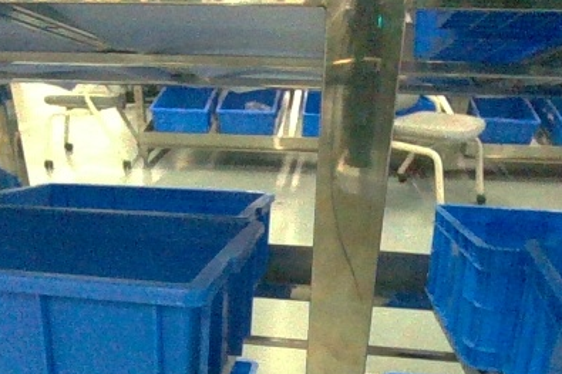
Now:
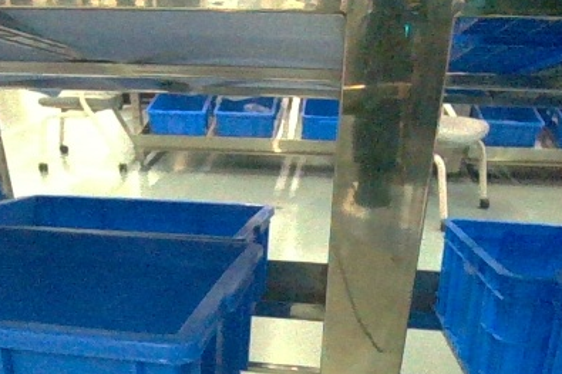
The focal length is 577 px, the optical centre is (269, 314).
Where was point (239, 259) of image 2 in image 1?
[242, 233]
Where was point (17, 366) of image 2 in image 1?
[53, 311]
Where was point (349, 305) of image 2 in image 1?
[332, 237]
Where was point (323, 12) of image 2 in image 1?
[309, 5]
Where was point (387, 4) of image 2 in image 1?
out of view
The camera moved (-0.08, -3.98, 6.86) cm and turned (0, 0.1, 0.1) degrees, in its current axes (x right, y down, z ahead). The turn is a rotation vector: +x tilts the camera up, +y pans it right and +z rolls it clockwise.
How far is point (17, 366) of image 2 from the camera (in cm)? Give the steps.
Match in image 1: (53, 311)
Lens distortion: small
With the camera's turn undone = (53, 311) rotated by (0, -0.1, -0.1) degrees = (52, 311)
Parallax in y = 311 - 366 = -55 px
Pixels from centre = 311 - 314 = -3 px
Depth = (focal length · move down - pixels from centre · move ahead) / parallax = (577 · (-3.98) - (-3) · 6.86) / (-55) = (-2296.46 - (-20.58)) / (-55) = -2275.88 / (-55) = 41.4 cm
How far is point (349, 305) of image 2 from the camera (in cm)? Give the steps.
Match in image 1: (332, 237)
Lens distortion: small
With the camera's turn undone = (332, 237) rotated by (0, -0.1, -0.1) degrees = (331, 237)
Parallax in y = 237 - 305 = -68 px
Pixels from centre = 237 - 314 = -77 px
Depth = (focal length · move down - pixels from centre · move ahead) / parallax = (577 · (-3.98) - (-77) · 6.86) / (-68) = (-2296.46 - (-528.22)) / (-68) = -1768.24 / (-68) = 26.0 cm
